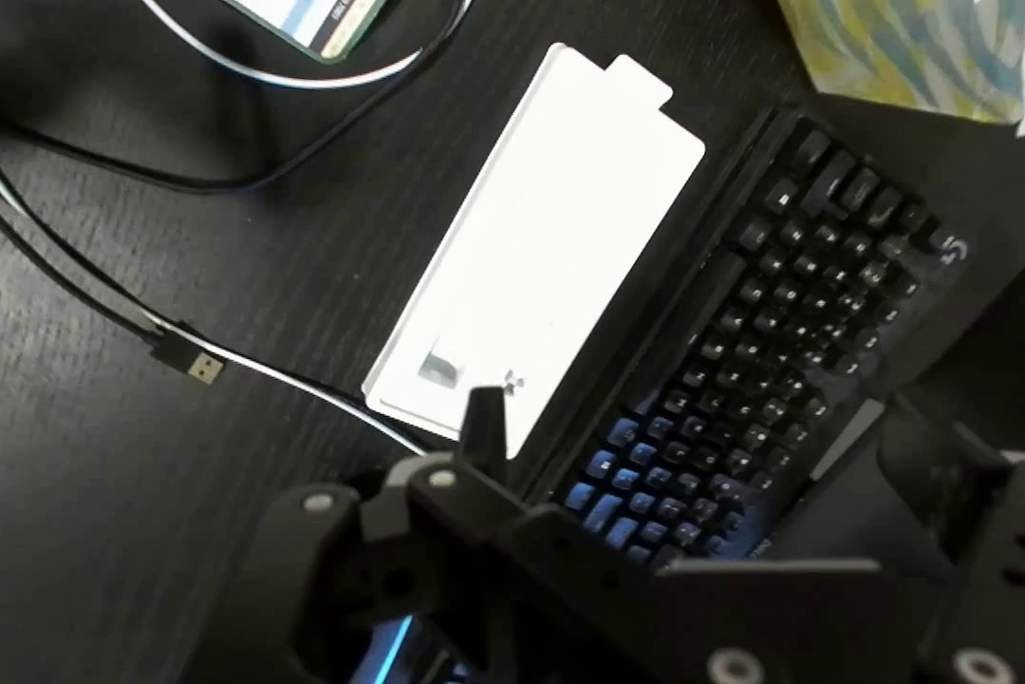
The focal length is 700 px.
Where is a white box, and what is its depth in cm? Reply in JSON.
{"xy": [539, 237], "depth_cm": 37.1}
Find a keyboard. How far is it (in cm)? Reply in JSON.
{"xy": [763, 314], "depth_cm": 39.4}
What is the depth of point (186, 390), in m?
0.352
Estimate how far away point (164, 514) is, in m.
0.375
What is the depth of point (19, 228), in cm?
30.3
